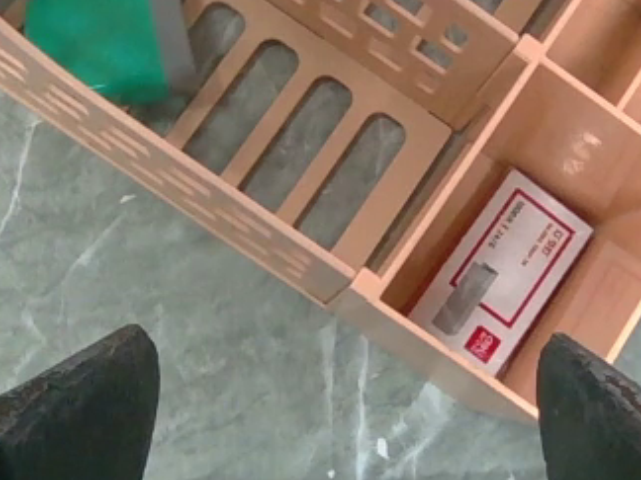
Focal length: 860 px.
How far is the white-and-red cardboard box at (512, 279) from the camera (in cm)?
30.4
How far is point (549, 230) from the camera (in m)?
0.303
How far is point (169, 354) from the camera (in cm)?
29.6
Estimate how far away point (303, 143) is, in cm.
31.1
